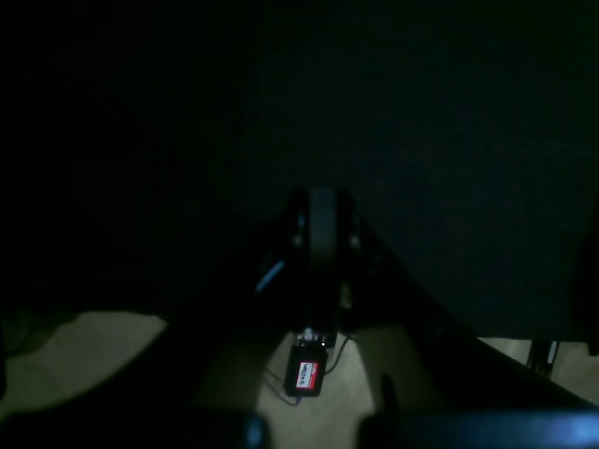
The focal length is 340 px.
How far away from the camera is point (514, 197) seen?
19.1 cm

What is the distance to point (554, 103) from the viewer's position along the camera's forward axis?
0.190 meters

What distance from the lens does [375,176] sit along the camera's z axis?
6.65 inches

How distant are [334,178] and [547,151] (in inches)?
5.30

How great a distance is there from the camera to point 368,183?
0.168 meters

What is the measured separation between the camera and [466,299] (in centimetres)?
19.2

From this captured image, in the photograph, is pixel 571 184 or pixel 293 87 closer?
pixel 293 87

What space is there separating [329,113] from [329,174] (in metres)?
0.028

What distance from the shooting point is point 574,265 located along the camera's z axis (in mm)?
210

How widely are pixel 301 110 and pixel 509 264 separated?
0.498 ft

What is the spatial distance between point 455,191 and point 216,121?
128 mm

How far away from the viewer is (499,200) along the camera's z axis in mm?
188

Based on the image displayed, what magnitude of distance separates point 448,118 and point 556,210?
0.097m

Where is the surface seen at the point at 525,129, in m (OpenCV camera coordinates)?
(0.130, -0.055, 0.187)

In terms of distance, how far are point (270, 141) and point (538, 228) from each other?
0.169 metres

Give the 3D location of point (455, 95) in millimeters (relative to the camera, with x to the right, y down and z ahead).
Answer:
(82, -68, 174)

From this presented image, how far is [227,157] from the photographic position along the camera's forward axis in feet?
0.498

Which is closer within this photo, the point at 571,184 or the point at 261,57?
the point at 261,57

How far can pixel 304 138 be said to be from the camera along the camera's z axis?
0.158 meters

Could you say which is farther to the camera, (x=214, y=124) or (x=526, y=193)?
(x=526, y=193)

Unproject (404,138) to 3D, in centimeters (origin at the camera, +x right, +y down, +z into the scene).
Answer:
(5.4, -4.4, 17.0)
